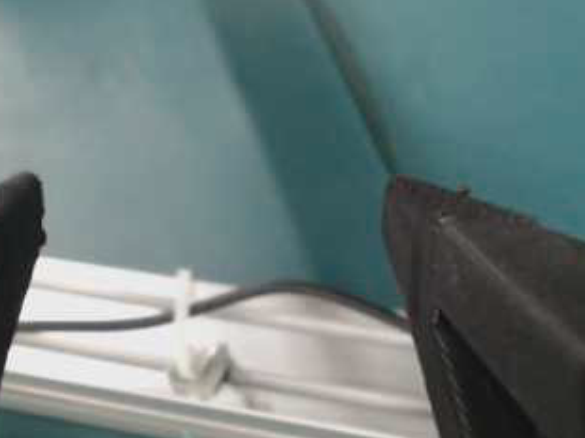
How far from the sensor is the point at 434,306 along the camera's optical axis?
13.6 centimetres

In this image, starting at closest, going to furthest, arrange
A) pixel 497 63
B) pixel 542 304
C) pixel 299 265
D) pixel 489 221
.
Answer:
pixel 542 304
pixel 489 221
pixel 299 265
pixel 497 63

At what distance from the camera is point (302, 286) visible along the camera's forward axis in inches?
19.28

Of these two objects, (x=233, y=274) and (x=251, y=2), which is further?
(x=251, y=2)

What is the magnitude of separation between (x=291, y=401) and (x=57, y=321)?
10.2 cm

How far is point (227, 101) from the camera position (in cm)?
62.6

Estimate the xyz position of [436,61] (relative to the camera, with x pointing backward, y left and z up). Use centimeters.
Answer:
(-63.6, -7.4, 8.1)

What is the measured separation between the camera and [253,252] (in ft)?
1.800

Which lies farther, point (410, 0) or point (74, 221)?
point (410, 0)

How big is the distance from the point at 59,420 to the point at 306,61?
243 millimetres

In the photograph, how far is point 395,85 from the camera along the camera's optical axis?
625mm

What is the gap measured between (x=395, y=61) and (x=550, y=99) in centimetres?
8.2

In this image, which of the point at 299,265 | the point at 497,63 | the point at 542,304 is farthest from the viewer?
the point at 497,63

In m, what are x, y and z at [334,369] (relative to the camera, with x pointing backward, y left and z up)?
(-0.475, -0.016, -0.057)

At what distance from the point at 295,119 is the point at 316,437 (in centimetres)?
19.2

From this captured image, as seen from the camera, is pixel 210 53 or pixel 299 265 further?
pixel 210 53

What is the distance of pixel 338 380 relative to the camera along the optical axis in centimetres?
47.1

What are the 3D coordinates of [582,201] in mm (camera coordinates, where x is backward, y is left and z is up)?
(-554, -127, 8)

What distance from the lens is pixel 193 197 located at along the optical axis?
576 mm

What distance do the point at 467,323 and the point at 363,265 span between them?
0.415m

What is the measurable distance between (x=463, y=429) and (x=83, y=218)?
45.7 cm

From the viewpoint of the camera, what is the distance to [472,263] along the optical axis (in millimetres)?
118

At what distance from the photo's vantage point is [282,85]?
2.069 feet
